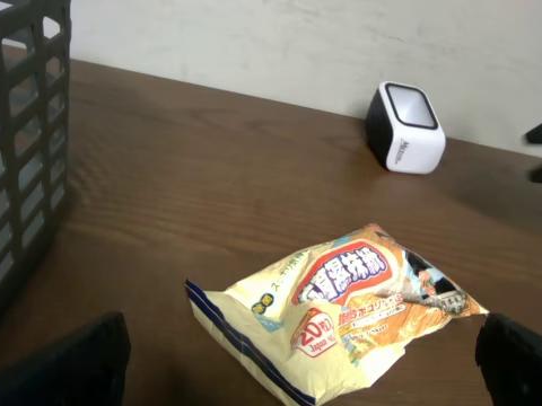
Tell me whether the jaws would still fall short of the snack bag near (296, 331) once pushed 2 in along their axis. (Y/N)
Y.
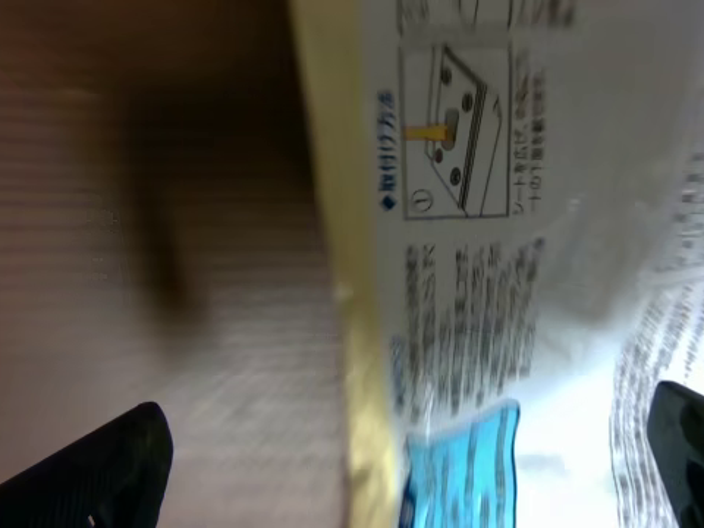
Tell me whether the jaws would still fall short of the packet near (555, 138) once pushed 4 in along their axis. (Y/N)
N.
